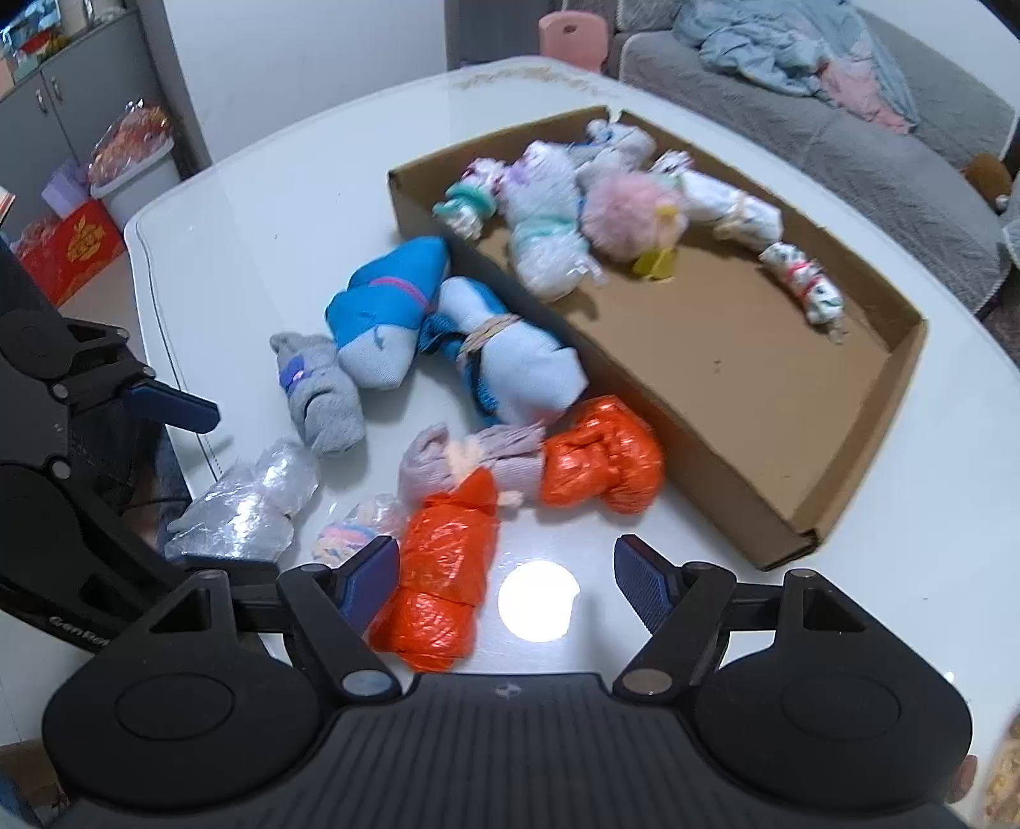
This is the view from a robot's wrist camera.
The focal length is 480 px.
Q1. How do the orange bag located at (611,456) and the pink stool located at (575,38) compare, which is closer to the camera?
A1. Depth-wise, of the orange bag located at (611,456) and the pink stool located at (575,38), the nearer is the orange bag.

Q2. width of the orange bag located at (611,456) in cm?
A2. To grasp the orange bag located at (611,456), the gripper must open about 5 cm.

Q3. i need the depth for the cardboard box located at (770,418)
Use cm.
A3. The cardboard box located at (770,418) appears at a camera distance of 23 cm.

